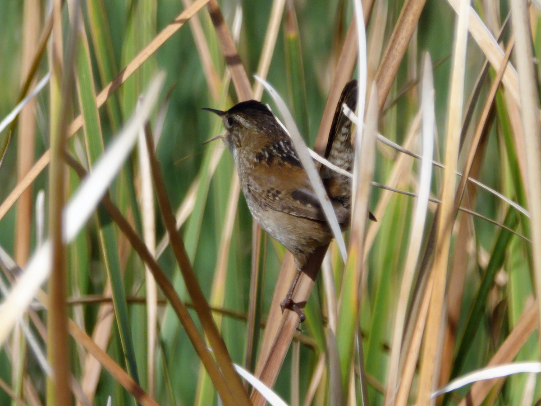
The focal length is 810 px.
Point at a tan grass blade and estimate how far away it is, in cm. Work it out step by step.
Location: (286, 273)
Edge pixels: (262, 403), (354, 27)
Span in pixels = √((354 - 262)² + (403 - 27)²) = 387 px
Real span ≈ 14.3 cm
Depth = focal length × real span / span in pixels = 810 × 14.3 / 387 = 29.9 cm
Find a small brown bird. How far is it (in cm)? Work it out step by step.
Location: (289, 178)
Edge pixels: (262, 103), (304, 317)
Span in pixels = √((304 - 262)² + (317 - 103)²) = 218 px
Real span ≈ 9.7 cm
Depth = focal length × real span / span in pixels = 810 × 9.7 / 218 = 36.0 cm
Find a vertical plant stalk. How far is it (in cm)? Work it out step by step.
Location: (149, 274)
Edge pixels: (149, 125), (153, 395)
Span in pixels = √((153 - 149)² + (395 - 125)²) = 270 px
Real span ≈ 10.0 cm
Depth = focal length × real span / span in pixels = 810 × 10.0 / 270 = 30.0 cm
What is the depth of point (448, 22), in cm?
37.6
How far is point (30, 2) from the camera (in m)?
0.312
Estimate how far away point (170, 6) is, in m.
0.375
